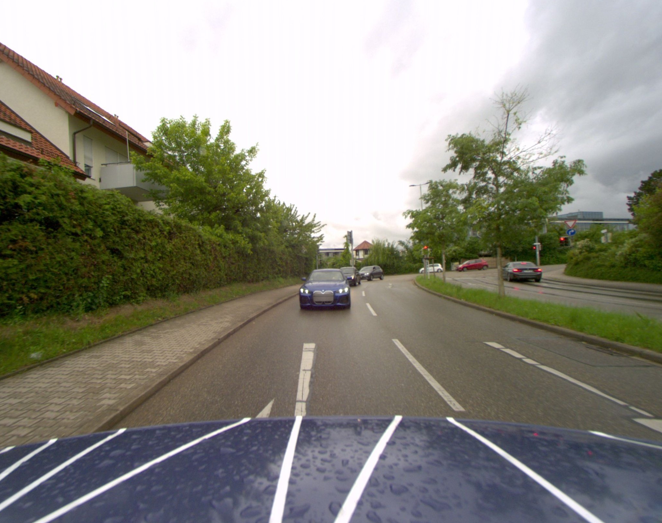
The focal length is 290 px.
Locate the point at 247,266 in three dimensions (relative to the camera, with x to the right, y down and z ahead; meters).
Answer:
(-5.01, 0.28, 16.87)

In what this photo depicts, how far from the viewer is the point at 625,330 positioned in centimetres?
610

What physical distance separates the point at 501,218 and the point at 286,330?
7701 mm

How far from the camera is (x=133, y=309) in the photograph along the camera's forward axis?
23.9 ft

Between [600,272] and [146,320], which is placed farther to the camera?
[600,272]

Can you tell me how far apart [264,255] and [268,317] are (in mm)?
10996

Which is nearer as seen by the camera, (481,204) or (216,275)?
(481,204)

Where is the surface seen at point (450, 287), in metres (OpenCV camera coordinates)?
(6.22, 1.40, 16.54)

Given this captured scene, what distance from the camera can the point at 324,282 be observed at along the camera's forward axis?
37.8 ft

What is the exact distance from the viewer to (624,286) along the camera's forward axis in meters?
16.8

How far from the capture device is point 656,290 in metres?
14.9

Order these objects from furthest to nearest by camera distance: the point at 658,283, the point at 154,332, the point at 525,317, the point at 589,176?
the point at 658,283, the point at 589,176, the point at 525,317, the point at 154,332

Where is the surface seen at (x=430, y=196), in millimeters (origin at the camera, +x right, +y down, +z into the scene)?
(5391, -3584, 17251)

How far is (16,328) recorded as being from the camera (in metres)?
4.30

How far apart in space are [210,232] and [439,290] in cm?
1192

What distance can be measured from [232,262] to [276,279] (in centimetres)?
829

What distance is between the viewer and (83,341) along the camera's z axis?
4.98 meters

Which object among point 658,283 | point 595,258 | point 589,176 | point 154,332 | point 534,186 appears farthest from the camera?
point 595,258

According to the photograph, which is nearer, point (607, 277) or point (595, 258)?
point (607, 277)

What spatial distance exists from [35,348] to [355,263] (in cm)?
4625

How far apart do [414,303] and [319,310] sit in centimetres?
412

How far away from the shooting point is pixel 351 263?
163 ft

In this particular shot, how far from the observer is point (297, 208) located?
1175 inches
